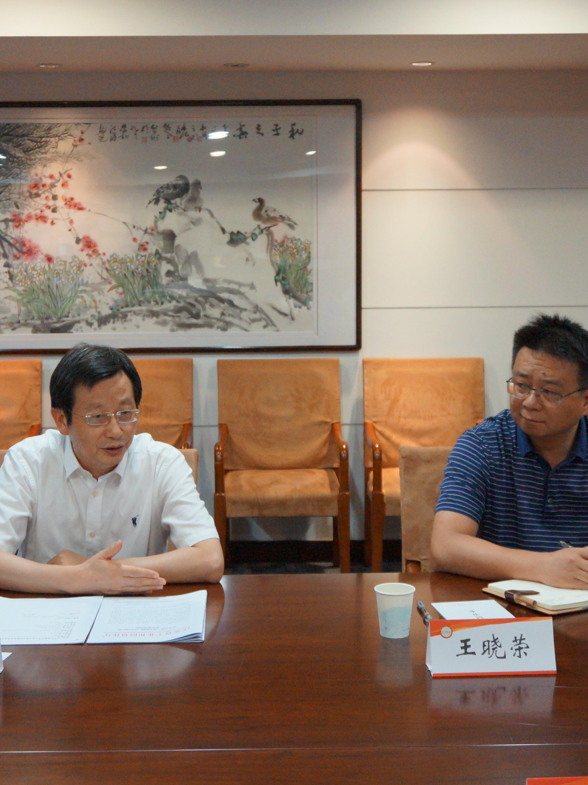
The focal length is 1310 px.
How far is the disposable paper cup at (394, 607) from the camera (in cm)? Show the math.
Edges: (394, 582), (394, 638)
Physical size ~ 10.0 cm
Size in pixels = 638 - 582 = 56 px
Distance = focal length * physical size / size in pixels = 1310 * 10.0 / 56 = 233.9 cm
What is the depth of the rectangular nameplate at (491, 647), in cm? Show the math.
Edges: (426, 648), (554, 645)
Physical size ~ 20.9 cm
Size in pixels = sqrt((554 - 426)**2 + (648 - 645)**2) = 128 px
Distance = focal length * physical size / size in pixels = 1310 * 20.9 / 128 = 213.9 cm
